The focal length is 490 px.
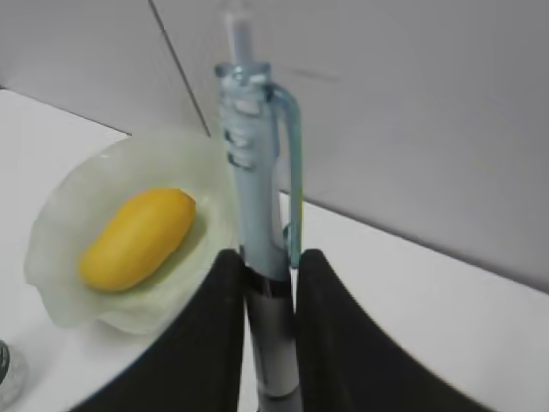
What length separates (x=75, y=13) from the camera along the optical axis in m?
0.437

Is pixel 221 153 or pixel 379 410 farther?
pixel 221 153

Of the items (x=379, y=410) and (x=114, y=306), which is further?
(x=114, y=306)

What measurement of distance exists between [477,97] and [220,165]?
0.850ft

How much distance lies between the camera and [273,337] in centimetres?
11.7

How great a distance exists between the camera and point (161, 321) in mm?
407

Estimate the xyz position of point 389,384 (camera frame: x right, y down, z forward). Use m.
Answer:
(0.016, 0.024, 0.068)

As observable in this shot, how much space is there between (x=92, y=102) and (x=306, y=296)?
0.542 m

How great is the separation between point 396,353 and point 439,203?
0.317 m

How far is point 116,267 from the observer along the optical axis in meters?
0.425

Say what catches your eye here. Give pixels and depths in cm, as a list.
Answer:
- pale blue pen [256, 165]: 10.0 cm

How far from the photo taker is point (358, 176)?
1.321 ft

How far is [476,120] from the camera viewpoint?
0.292 m

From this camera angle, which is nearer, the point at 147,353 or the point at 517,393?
the point at 147,353

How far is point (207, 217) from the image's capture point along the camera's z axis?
0.483 meters

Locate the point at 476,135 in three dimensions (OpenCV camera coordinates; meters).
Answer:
(0.125, -0.044, 0.301)

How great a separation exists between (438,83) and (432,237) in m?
0.169

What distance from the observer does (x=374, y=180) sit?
0.395m
